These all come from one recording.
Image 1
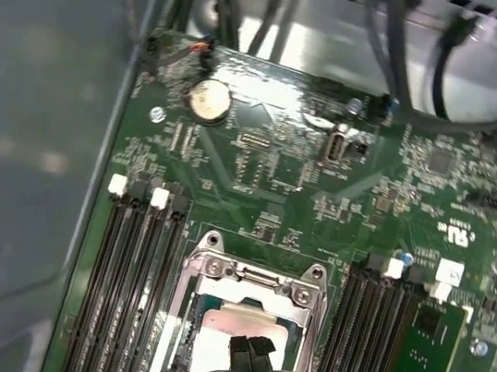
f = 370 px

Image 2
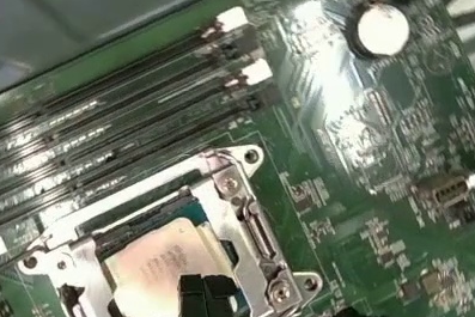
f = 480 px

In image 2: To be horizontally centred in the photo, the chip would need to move right.
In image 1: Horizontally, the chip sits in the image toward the right.
